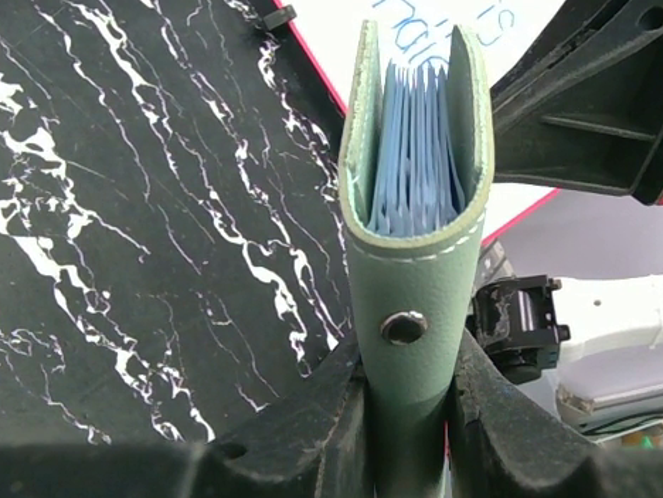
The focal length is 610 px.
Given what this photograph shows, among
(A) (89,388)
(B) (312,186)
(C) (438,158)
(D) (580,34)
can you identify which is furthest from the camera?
(B) (312,186)

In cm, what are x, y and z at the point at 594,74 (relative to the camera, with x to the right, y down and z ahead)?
(8.4, -5.6, 18.7)

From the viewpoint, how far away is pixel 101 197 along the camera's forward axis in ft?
1.328

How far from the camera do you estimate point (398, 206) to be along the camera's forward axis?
9.1 cm

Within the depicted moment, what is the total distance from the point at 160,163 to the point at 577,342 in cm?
35.3

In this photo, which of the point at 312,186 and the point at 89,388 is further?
the point at 312,186

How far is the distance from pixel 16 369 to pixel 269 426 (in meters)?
0.294

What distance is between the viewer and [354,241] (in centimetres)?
8.2

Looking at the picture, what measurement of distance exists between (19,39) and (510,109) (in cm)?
33.4

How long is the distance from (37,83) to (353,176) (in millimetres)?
369

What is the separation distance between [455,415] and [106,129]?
0.386m

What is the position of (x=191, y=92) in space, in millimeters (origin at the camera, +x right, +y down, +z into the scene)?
(-106, -121, 498)

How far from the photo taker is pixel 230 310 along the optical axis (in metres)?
0.449

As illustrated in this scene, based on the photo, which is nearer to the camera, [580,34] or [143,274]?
[580,34]

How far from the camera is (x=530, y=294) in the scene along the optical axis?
51.3cm

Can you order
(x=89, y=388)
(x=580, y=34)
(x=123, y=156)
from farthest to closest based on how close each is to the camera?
(x=123, y=156) → (x=89, y=388) → (x=580, y=34)

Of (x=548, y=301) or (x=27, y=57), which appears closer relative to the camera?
(x=27, y=57)

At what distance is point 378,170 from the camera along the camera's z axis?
9.7 cm

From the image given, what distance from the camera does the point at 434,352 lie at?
0.309ft

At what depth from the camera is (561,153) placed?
0.692 feet

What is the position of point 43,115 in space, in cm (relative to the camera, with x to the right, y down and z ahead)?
(-17.1, -8.0, 39.5)

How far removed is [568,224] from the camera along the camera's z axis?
30.40 inches

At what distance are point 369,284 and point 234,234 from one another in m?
0.399
